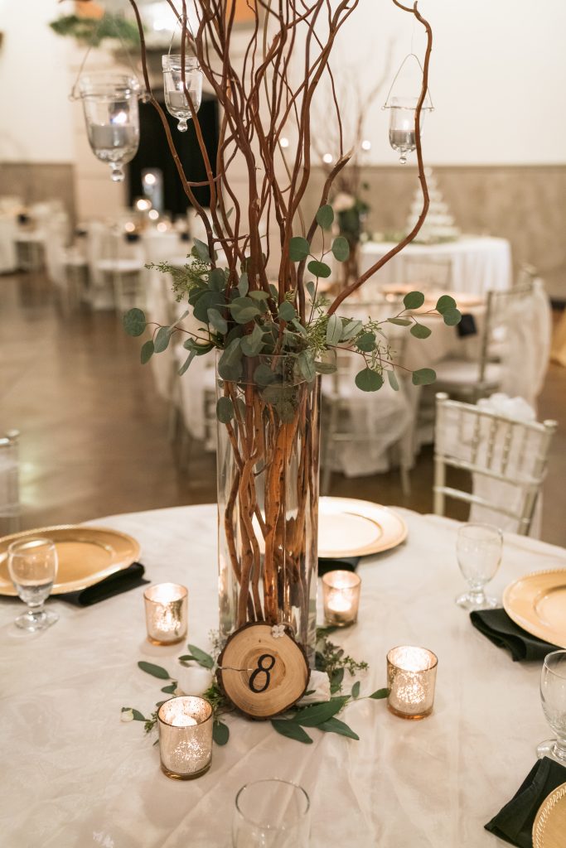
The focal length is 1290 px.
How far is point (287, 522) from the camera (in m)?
1.842
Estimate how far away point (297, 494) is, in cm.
184.0
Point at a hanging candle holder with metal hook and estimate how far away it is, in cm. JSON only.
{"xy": [405, 116], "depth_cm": 191.9}
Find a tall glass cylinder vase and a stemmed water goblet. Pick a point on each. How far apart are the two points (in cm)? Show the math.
Tall glass cylinder vase: pixel (268, 495), depth ≈ 182.7 cm
Stemmed water goblet: pixel (33, 580), depth ≈ 203.2 cm
Difference across the image ≈ 40.0 cm
Depth difference = 203.2 - 182.7 = 20.5 cm
Straight-line distance = sqrt(difference across the image^2 + depth difference^2) = sqrt(40.0^2 + 20.5^2) = 44.9 cm
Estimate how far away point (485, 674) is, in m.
1.958
